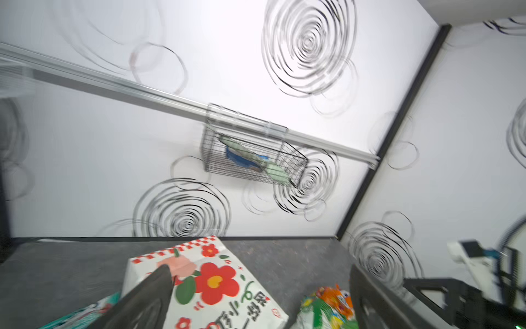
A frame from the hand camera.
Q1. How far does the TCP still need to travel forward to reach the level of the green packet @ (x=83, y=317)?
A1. About 115 mm.

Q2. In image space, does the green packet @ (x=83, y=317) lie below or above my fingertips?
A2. Below.

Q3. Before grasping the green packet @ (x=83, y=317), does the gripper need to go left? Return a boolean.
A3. True

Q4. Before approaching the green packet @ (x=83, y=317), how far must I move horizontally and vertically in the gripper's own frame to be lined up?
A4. Left 315 mm, down 279 mm.

